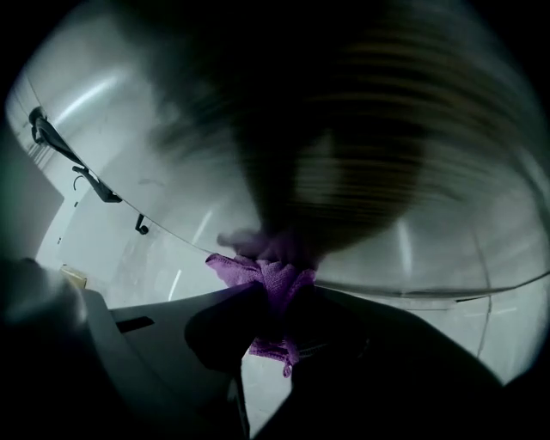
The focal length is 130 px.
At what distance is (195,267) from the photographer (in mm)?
473

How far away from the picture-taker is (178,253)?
21.39 inches

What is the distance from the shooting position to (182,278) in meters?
0.468

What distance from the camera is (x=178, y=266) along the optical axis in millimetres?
503

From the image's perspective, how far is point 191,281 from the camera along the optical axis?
17.73 inches

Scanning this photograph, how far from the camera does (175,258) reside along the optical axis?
20.97 inches

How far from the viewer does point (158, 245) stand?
2.041 ft
